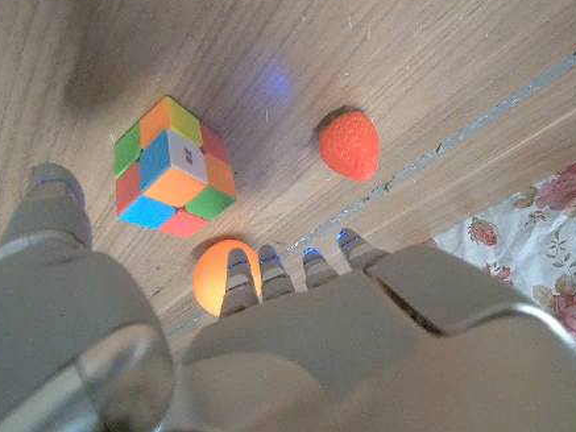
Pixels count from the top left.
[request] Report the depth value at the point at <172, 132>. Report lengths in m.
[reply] ~0.151 metres
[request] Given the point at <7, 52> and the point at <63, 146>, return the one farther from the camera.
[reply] The point at <63, 146>
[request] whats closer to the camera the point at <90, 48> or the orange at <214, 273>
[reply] The point at <90, 48>
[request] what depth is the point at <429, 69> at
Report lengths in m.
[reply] ~0.209 metres
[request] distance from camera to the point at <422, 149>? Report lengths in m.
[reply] ~0.289 metres
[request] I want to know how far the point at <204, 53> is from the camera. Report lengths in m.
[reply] ~0.151 metres
